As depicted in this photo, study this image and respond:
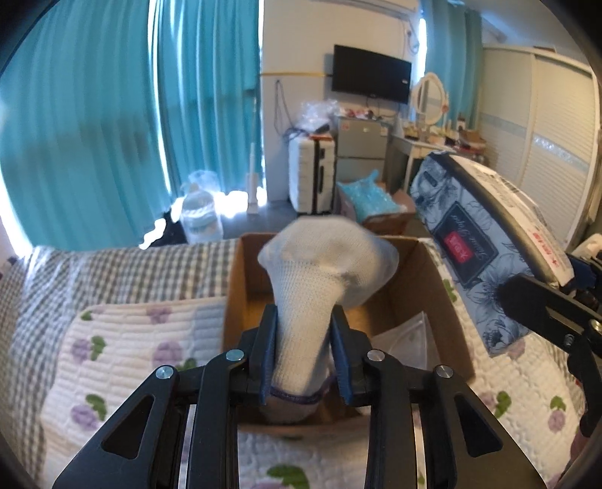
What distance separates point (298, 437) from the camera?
0.189m

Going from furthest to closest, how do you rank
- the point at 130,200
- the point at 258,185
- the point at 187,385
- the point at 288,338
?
the point at 258,185
the point at 130,200
the point at 288,338
the point at 187,385

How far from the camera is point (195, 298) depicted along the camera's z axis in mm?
308

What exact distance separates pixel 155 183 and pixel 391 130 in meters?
2.051

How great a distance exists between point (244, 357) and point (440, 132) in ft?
7.664

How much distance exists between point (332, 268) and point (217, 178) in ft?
6.323

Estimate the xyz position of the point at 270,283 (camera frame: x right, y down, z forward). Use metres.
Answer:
(-0.035, 0.038, 0.292)

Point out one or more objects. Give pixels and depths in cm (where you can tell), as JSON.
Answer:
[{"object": "floral quilt", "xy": [131, 338], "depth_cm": 24.9}, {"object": "pack", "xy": [478, 240], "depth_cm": 8.5}, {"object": "white sock", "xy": [320, 274], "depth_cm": 11.2}, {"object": "suitcase", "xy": [312, 173], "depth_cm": 158.1}, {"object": "clear plastic bag", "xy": [406, 338]}, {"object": "open cardboard box", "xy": [436, 285], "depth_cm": 22.4}]

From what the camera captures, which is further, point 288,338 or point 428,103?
point 428,103

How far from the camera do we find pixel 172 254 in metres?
0.381

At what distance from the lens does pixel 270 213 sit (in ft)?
6.255

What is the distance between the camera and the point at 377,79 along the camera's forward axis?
143.6 cm

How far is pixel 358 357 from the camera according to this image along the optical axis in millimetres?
77

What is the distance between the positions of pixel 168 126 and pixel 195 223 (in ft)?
3.326

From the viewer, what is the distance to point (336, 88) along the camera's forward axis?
58.37 inches

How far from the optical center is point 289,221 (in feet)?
5.987

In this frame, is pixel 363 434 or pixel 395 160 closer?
pixel 363 434

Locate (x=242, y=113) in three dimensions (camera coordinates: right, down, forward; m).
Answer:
(-0.471, -1.175, 1.653)
